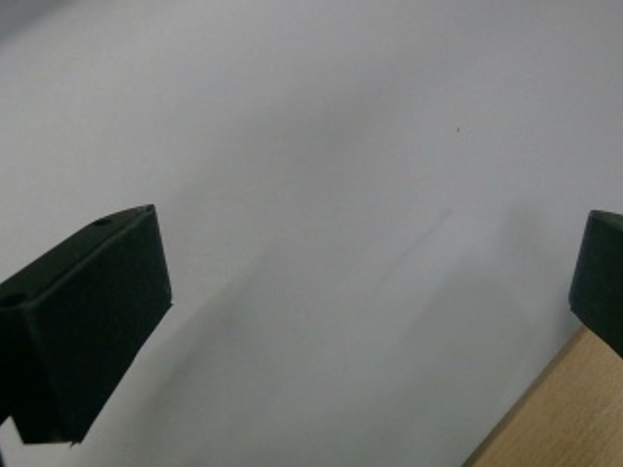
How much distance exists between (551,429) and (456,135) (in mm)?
87

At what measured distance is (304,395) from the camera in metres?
0.104

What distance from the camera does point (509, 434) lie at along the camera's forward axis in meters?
0.107

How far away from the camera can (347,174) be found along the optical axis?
0.128m

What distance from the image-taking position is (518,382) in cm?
9.9

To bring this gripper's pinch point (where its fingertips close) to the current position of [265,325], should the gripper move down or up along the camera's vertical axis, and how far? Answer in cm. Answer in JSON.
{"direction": "down", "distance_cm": 1.8}

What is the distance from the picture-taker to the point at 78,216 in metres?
0.132

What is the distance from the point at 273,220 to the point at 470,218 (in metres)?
0.057

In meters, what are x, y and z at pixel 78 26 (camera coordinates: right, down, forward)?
(-0.089, -0.079, 0.166)

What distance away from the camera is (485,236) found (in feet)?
0.378

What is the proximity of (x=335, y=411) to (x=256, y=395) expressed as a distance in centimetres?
2.0

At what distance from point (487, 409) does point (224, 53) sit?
0.140 m

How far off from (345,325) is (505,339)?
41 millimetres

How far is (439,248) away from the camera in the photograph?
115mm

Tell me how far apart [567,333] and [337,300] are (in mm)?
59

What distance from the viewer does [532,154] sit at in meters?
0.123

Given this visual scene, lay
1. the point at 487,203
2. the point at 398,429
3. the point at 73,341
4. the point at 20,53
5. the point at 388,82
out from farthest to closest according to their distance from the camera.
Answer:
the point at 20,53
the point at 388,82
the point at 487,203
the point at 398,429
the point at 73,341

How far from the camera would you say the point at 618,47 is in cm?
13.5

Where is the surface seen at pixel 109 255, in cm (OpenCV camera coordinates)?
(-3.4, 0.4, 7.3)

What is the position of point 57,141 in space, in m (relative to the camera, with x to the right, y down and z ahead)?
(-0.084, -0.031, 0.145)

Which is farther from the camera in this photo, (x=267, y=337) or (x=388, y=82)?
(x=388, y=82)

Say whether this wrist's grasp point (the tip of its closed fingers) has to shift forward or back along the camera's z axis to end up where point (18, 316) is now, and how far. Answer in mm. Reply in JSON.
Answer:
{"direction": "back", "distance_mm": 54}

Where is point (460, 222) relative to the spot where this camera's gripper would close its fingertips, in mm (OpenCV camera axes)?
(24, -10, 6)

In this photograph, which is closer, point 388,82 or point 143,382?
point 143,382

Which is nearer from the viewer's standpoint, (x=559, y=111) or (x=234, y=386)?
(x=234, y=386)

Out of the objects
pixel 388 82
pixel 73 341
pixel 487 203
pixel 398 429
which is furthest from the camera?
pixel 388 82

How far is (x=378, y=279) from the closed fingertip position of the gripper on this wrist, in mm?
6
